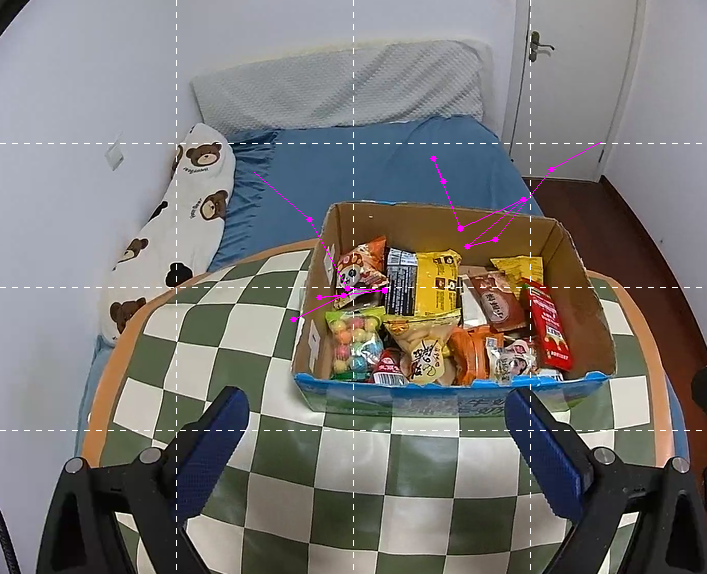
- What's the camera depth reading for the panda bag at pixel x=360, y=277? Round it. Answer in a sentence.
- In camera coordinates, the panda bag at pixel x=360, y=277 has a depth of 40 centimeters.
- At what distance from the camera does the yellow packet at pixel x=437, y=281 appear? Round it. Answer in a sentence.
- The depth at the yellow packet at pixel x=437, y=281 is 40 centimeters.
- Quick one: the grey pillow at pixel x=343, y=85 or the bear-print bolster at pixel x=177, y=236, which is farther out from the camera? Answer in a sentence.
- Checking the bear-print bolster at pixel x=177, y=236 against the grey pillow at pixel x=343, y=85, the farther from the camera turns out to be the grey pillow.
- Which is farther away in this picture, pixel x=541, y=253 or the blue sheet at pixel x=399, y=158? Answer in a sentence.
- Of pixel x=541, y=253 and the blue sheet at pixel x=399, y=158, the more distant from the viewpoint is the blue sheet at pixel x=399, y=158.
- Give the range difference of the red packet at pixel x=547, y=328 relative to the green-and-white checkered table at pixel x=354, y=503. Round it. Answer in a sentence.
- The front-to-back separation from the green-and-white checkered table at pixel x=354, y=503 back to the red packet at pixel x=547, y=328 is 5 centimeters.
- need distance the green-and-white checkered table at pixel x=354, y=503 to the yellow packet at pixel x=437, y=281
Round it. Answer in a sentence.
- The segment joining the green-and-white checkered table at pixel x=354, y=503 and the yellow packet at pixel x=437, y=281 has a length of 29 centimeters.
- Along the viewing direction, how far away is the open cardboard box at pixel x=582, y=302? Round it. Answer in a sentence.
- The photo places the open cardboard box at pixel x=582, y=302 at a depth of 32 centimeters.
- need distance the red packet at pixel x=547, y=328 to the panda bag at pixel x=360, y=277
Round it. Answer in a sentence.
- In the real scene, the red packet at pixel x=547, y=328 and the panda bag at pixel x=360, y=277 are separated by 25 centimeters, point to point.
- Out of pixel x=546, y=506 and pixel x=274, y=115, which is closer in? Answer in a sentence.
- Comparing pixel x=546, y=506 with pixel x=274, y=115, the nearer to the camera is pixel x=546, y=506.
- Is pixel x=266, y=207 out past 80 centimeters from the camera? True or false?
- True
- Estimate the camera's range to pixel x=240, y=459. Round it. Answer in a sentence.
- The distance between the lens and pixel x=240, y=459 is 32 centimeters.
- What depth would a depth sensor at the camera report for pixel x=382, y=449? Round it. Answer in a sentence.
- The photo places pixel x=382, y=449 at a depth of 32 centimeters.
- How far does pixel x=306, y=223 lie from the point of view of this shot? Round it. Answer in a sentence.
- Pixel x=306, y=223 lies at roughly 106 centimeters from the camera.
